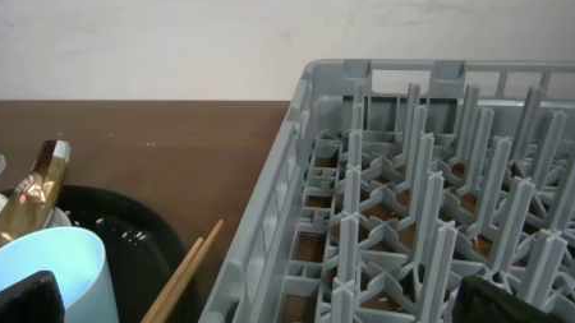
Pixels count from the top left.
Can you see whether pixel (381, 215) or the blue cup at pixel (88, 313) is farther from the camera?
pixel (381, 215)
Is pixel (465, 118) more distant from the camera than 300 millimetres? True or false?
True.
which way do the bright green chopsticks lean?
they're tan, not green; tips lean right
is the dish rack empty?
yes, looks empty
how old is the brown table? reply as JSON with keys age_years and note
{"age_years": null, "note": "can't tell the table's age from a photo"}
